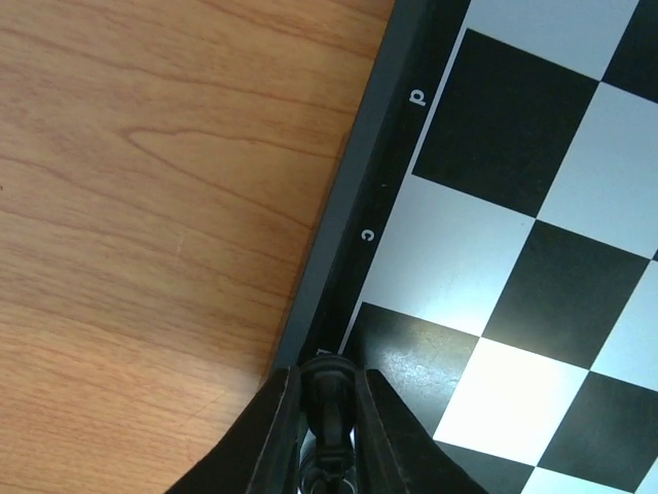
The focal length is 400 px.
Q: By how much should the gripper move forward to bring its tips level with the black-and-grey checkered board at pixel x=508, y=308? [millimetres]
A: Around 12mm
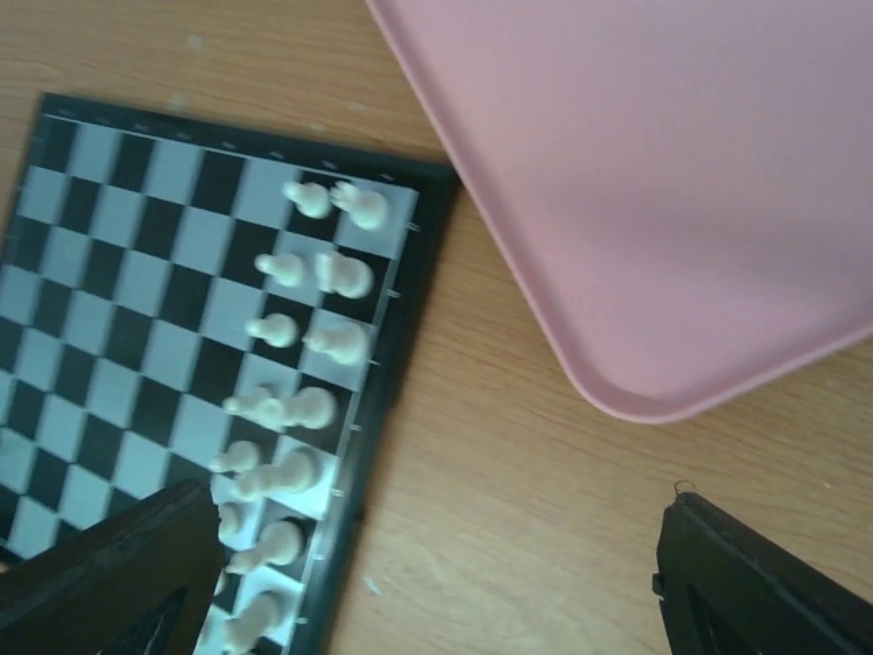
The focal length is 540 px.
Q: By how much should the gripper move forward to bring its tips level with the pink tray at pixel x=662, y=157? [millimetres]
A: Around 162mm
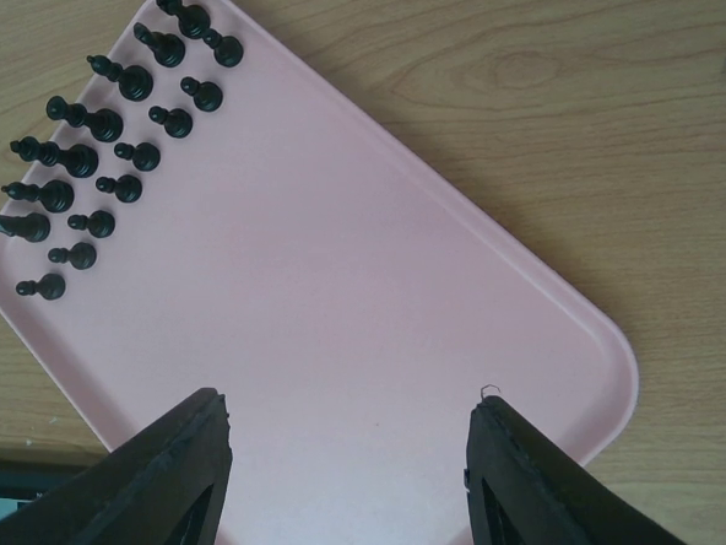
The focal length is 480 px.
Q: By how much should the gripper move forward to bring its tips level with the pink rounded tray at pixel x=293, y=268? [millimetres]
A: Around 142mm
